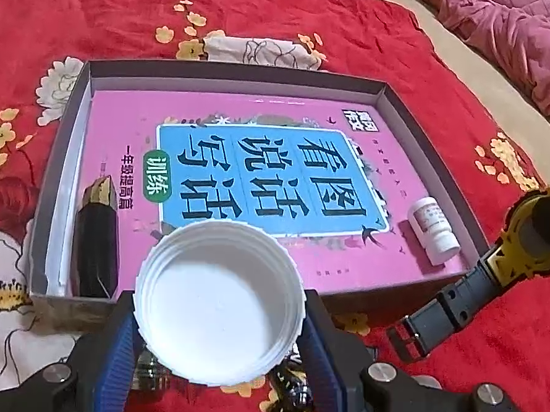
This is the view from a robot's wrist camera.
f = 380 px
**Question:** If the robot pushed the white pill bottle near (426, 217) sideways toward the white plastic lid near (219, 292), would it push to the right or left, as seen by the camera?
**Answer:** Left.

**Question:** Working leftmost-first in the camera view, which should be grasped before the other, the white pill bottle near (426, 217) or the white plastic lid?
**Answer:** The white plastic lid.

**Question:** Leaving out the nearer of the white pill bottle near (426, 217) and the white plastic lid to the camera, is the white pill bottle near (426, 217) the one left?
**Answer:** Yes.

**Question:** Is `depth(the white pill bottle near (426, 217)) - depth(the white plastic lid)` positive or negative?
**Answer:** Positive.

